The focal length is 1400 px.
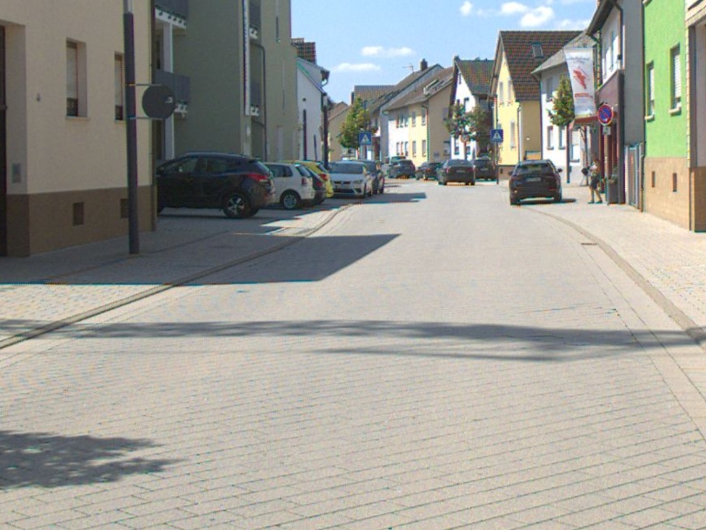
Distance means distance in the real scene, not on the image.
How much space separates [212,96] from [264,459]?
157 ft

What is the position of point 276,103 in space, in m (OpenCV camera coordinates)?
(-3.36, -6.78, 62.25)

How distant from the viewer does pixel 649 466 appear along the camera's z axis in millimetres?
6829

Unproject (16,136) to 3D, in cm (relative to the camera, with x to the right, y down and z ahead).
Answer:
(-554, -204, 2385)

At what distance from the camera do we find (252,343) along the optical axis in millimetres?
11804

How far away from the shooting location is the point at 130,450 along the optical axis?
7527 mm

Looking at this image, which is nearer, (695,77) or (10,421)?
(10,421)

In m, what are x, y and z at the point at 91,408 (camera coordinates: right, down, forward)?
(-1.58, 0.83, 8.89)

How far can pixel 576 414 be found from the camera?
8228 millimetres

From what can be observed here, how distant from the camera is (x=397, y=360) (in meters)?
10.5

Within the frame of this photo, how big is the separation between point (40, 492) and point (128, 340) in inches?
224

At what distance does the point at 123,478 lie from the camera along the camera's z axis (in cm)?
689

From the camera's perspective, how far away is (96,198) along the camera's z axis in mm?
27294

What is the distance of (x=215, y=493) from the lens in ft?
21.4

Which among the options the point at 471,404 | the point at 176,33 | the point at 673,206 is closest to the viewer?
the point at 471,404

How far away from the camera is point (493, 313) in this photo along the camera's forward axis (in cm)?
1368

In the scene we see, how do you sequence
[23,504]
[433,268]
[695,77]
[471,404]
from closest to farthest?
[23,504], [471,404], [433,268], [695,77]

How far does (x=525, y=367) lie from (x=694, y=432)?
8.47ft

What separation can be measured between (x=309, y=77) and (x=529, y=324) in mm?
68218

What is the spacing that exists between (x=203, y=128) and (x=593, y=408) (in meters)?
46.9

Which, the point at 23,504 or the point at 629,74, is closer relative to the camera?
the point at 23,504

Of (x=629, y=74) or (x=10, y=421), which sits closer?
(x=10, y=421)

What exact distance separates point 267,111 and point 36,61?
118 feet
